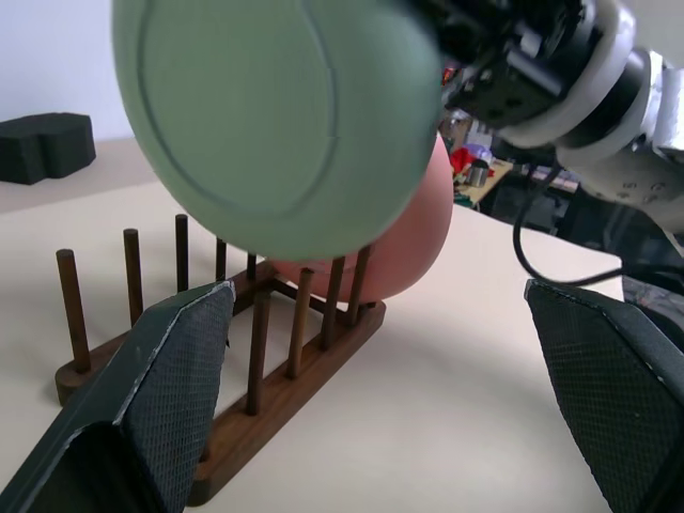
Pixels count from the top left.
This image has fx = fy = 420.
Of the spot at pixel (292, 425) and the spot at pixel (143, 368), which one is farther from the camera?
the spot at pixel (292, 425)
Of the spot at pixel (226, 466) and the spot at pixel (18, 154), which one is farther from the camera?
the spot at pixel (18, 154)
Of the spot at pixel (136, 366) and the spot at pixel (663, 80), which one is farther from the camera?
the spot at pixel (663, 80)
How far apart, point to point, are the spot at pixel (663, 80) and the spot at pixel (292, 425)?
around 260 mm
